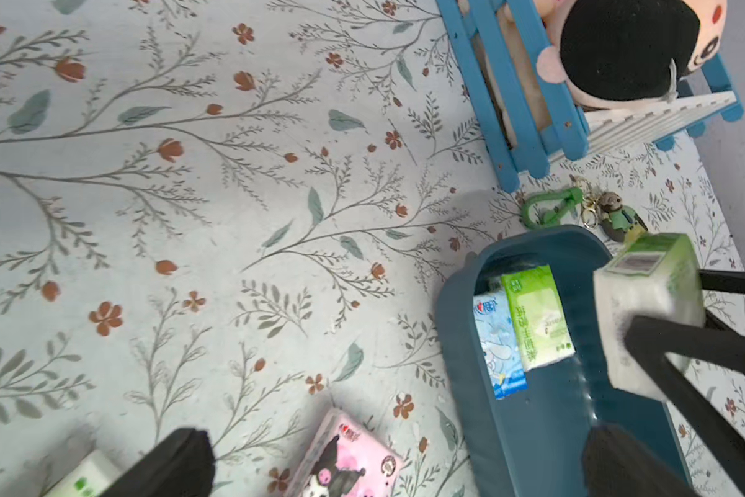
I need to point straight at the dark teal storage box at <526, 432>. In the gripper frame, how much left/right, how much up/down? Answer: The alignment correction needed for the dark teal storage box at <526, 432> in the gripper's frame is 9.8 cm to the right and 21.8 cm down.
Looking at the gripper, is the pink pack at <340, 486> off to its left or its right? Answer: Left, as far as I can tell.
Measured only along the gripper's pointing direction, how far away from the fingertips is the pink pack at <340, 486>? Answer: That'd be 9.0 cm.
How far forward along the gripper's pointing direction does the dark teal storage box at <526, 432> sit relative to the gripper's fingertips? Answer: Around 16.7 cm to go.
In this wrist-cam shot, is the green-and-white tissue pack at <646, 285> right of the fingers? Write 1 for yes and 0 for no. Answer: 1
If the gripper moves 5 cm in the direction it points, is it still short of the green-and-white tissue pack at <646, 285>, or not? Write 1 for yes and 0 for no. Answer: 1
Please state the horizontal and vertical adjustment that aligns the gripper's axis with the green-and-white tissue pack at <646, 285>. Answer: Shift 10.6 cm to the right and 2.2 cm down.
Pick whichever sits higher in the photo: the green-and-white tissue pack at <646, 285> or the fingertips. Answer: The green-and-white tissue pack at <646, 285> is higher in the photo.
